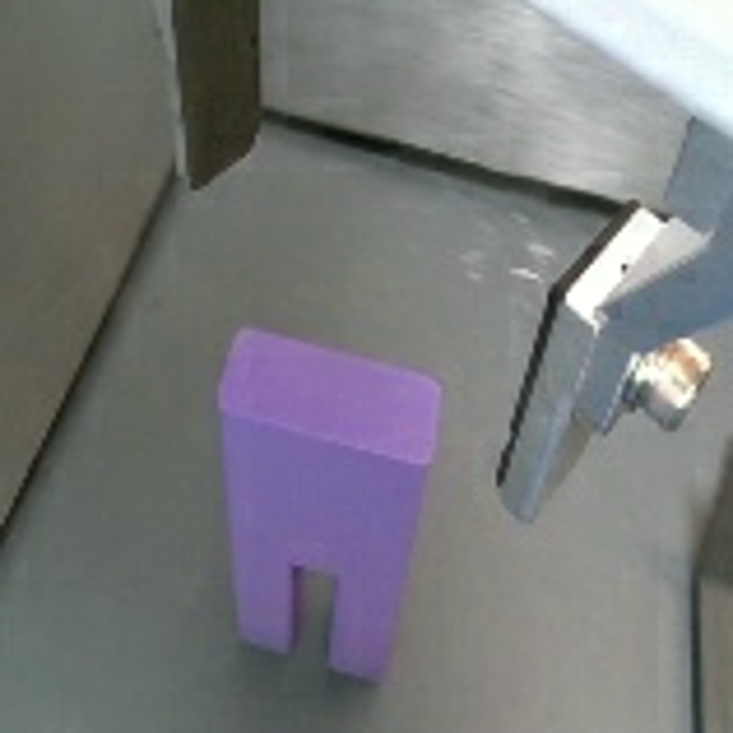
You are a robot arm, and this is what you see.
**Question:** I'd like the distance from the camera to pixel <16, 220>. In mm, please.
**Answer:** 278 mm

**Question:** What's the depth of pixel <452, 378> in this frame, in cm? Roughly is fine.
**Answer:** 32 cm

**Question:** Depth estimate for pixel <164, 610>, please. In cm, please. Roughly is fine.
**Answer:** 25 cm

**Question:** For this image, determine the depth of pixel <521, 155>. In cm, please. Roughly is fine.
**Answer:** 37 cm

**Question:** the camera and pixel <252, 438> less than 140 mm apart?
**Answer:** No

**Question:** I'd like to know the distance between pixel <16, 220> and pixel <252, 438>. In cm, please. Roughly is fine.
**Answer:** 16 cm

